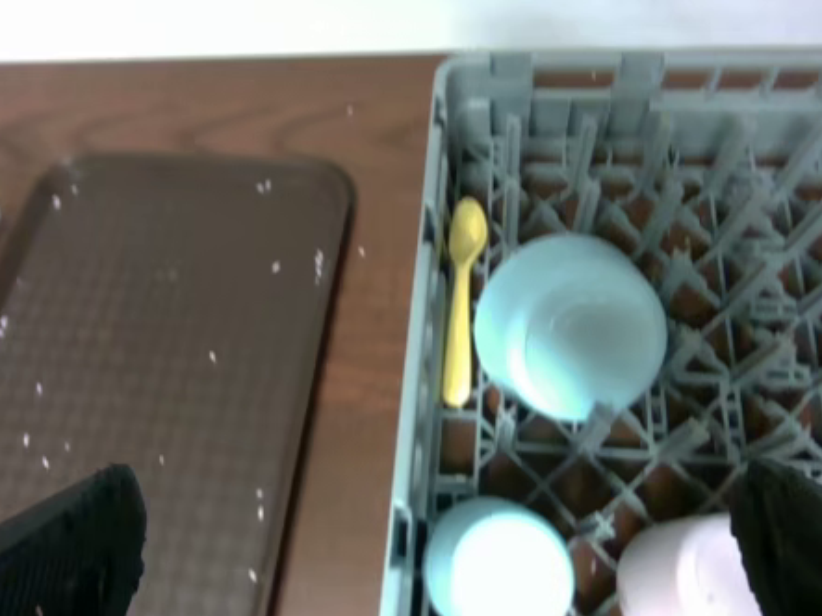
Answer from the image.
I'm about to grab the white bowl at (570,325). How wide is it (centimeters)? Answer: Close to 11.4 centimeters.
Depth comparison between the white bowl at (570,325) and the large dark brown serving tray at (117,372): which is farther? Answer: Looks like the large dark brown serving tray.
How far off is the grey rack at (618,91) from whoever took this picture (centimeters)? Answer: I'd say 45.5 centimeters.
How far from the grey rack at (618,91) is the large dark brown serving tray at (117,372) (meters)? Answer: Somewhere around 0.444 meters.
